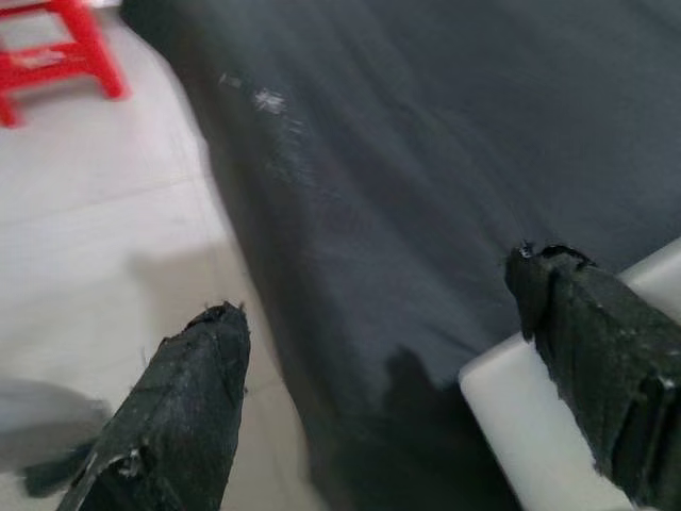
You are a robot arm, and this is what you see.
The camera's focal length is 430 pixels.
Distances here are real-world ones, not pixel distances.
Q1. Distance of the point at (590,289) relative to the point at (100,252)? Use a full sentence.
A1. The distance of the point at (100,252) from the point at (590,289) is about 936mm.

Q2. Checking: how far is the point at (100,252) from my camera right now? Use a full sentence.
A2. From the viewpoint of this photo, the point at (100,252) is 850mm away.

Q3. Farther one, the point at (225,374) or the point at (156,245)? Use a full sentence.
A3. Comparing the point at (156,245) and the point at (225,374), the more distant object is the point at (156,245).

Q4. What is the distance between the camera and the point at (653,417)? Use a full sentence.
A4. The point at (653,417) sits 61mm from the camera.

